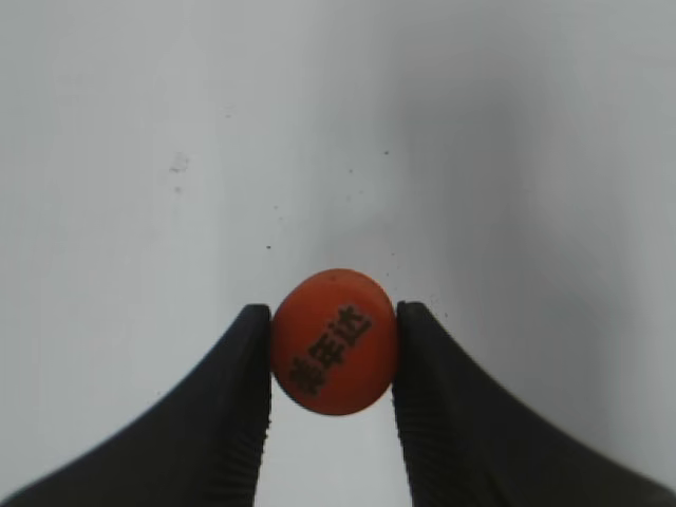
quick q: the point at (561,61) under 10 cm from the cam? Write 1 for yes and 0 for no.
0
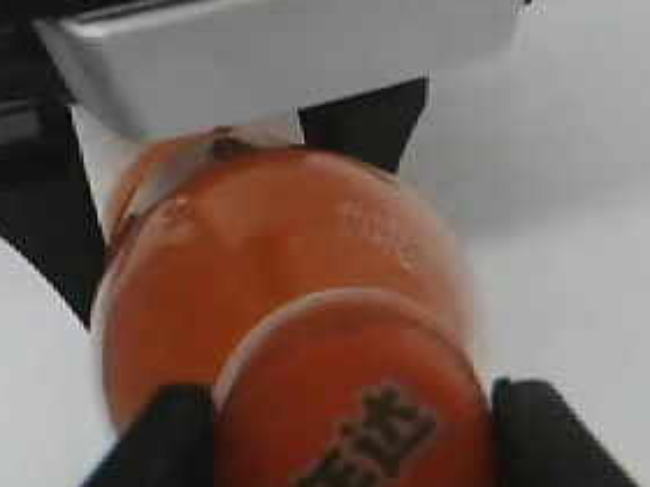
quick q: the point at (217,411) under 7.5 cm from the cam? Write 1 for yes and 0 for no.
0
